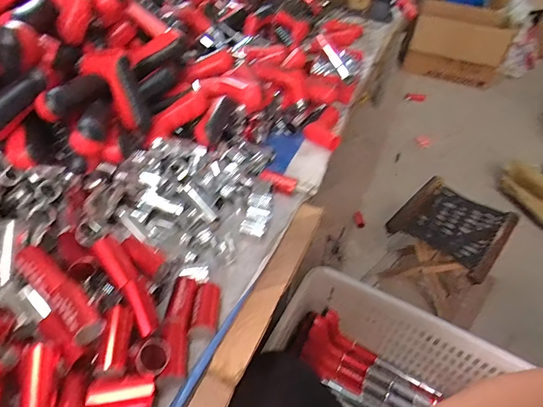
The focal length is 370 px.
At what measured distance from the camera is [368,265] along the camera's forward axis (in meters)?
1.315

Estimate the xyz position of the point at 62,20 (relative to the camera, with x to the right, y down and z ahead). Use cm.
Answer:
(-30.5, -26.6, 53.2)

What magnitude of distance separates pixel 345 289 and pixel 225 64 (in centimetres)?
55.4

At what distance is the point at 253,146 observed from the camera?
2.214ft

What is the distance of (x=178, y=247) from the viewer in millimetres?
507

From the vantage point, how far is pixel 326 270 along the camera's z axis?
84.8cm

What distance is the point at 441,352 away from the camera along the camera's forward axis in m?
0.821

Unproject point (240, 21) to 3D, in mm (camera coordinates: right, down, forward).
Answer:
(-85, -491, 994)

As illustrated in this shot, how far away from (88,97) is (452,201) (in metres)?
0.970

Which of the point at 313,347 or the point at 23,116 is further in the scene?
the point at 313,347

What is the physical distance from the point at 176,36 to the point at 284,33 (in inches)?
17.49

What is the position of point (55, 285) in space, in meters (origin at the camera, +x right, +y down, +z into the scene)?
(-0.226, 0.086, 0.382)

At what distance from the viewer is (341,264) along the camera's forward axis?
1.273m

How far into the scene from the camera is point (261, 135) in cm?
69.1

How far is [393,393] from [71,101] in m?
0.869

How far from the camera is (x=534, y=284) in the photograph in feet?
5.143

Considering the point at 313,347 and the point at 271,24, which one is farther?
the point at 271,24

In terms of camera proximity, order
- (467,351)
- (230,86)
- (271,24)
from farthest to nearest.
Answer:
1. (271,24)
2. (467,351)
3. (230,86)

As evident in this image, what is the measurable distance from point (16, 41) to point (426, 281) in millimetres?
1203

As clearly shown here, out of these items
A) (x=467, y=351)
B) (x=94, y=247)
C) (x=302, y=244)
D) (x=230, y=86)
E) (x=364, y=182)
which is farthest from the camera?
(x=364, y=182)

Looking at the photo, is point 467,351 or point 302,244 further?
point 467,351

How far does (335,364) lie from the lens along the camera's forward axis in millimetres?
886

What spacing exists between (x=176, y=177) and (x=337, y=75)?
45.5 cm
